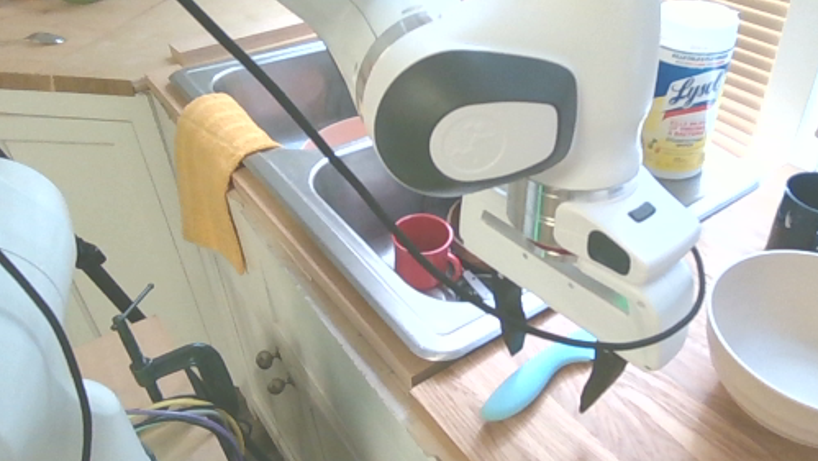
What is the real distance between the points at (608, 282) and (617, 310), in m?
0.020
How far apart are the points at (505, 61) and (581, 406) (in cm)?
30.9
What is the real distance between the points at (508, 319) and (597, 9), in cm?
29.4
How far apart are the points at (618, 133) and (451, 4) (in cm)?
12.3
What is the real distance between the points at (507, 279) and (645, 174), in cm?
15.3
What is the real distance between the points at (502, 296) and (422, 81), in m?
0.267
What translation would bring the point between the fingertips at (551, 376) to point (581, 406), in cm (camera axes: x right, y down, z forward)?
1.9, 1.5, -3.6
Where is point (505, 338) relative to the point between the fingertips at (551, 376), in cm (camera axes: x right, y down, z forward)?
-3.9, -3.0, 1.2
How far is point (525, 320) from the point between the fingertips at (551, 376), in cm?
5.2
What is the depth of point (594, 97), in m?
0.360
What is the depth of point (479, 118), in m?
0.327
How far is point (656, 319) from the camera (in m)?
0.402
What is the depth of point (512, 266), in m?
0.506
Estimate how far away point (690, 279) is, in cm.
41.7
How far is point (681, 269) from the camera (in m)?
0.414
